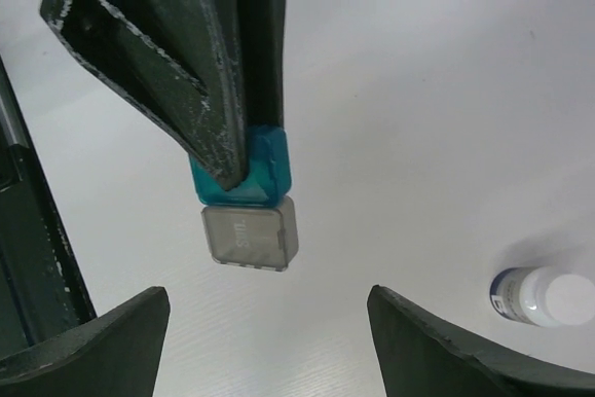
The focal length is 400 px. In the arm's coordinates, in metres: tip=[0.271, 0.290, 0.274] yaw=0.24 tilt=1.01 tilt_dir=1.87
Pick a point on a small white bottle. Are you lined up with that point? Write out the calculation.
Small white bottle: at (546, 297)
Going straight down, the gripper lands at: (293, 296)
Gap right in the picture: about 0.193 m
Gap up in the picture: about -0.003 m
Picture right, in the arm's axes = (cos(yaw), sin(yaw)) = (cos(0.24), sin(0.24)) = (0.971, 0.238)
Picture up, in the arm's axes = (-sin(yaw), cos(yaw)) = (-0.238, 0.971)
Move = gap right * picture right + gap up * picture up = 0.193 * (0.971, 0.238) + (-0.003) * (-0.238, 0.971) = (0.188, 0.043) m
New position = tip + move = (0.271, 0.290) + (0.188, 0.043) = (0.459, 0.333) m
Length of the move = sqrt(0.188^2 + 0.043^2) = 0.193 m
Lined up (within 0.02 m)? 0.193 >= 0.02, so no
